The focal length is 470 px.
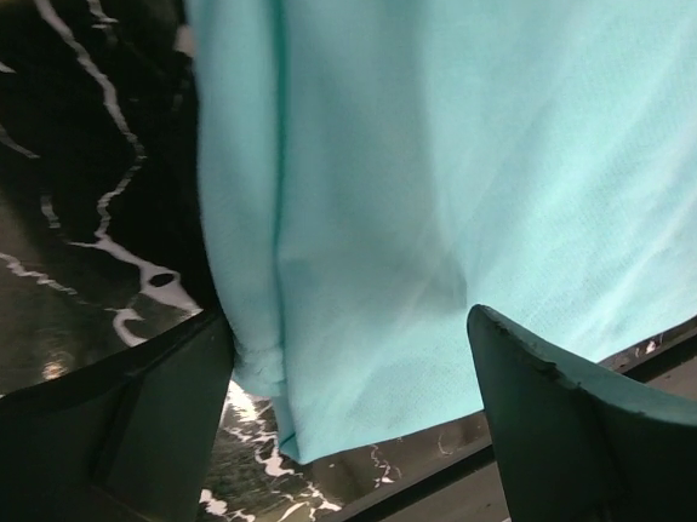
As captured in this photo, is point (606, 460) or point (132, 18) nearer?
point (606, 460)

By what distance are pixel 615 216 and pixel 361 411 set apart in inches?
4.44

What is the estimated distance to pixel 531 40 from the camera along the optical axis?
0.396 feet

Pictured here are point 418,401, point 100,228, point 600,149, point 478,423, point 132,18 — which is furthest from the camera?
point 478,423

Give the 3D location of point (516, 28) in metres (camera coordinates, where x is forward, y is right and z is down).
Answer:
(0.117, 0.043, -0.059)

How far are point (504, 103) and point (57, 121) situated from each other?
110 mm

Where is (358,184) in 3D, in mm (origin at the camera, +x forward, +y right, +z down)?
(123, 3, -20)

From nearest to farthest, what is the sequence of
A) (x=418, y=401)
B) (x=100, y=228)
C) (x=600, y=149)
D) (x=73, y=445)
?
(x=73, y=445) → (x=100, y=228) → (x=600, y=149) → (x=418, y=401)

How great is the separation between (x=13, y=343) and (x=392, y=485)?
0.22 meters

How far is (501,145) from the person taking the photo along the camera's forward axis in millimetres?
135

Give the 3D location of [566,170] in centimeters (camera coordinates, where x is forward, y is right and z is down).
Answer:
(14.7, 6.9, -2.9)

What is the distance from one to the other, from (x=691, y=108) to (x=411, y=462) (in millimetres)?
219

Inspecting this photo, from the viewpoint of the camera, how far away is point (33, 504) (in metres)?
0.06

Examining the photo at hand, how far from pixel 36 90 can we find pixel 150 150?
2.5 cm

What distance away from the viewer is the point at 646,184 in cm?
16.3

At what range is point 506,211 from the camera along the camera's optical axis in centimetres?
14.7

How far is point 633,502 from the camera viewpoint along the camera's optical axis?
2.46 inches

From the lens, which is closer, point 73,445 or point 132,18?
point 73,445

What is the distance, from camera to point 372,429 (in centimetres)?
17.2

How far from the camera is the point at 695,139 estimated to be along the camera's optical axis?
160mm

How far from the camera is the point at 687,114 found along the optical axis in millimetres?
153

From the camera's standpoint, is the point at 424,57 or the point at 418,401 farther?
the point at 418,401

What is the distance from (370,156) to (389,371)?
0.252 feet
